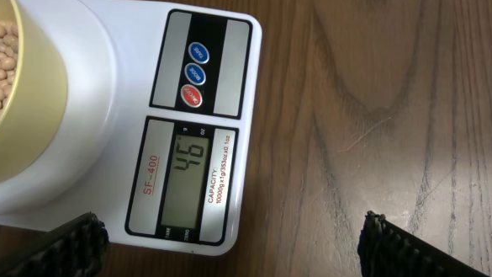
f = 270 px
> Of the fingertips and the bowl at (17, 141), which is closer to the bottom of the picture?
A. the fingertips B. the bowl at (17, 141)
A
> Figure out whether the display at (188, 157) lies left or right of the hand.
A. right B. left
B
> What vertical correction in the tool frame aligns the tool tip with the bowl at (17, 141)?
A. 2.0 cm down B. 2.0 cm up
B
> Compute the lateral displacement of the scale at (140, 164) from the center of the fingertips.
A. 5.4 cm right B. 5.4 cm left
B
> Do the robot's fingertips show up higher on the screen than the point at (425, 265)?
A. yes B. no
A
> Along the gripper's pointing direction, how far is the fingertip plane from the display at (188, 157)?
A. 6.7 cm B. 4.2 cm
A
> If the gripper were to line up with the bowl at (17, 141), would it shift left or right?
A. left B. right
A
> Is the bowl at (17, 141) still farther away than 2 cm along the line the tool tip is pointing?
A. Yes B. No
A
